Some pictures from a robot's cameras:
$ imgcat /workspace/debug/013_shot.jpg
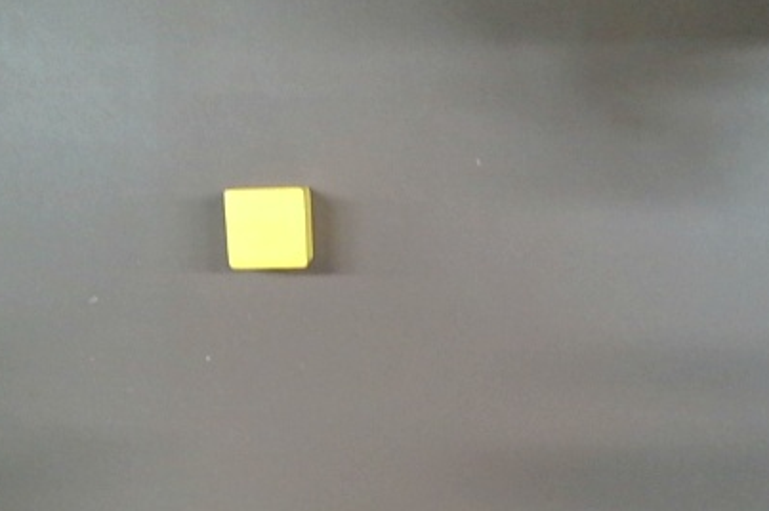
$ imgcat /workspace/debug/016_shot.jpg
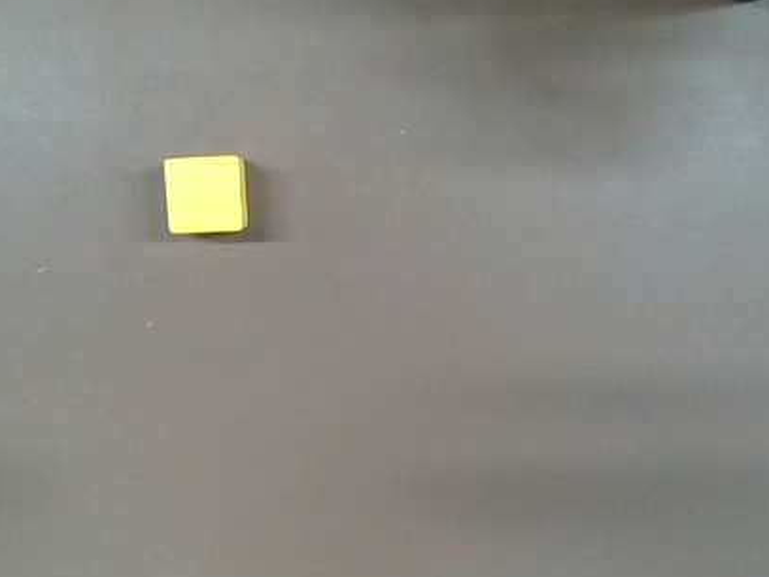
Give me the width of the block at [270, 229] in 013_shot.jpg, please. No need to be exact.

57mm

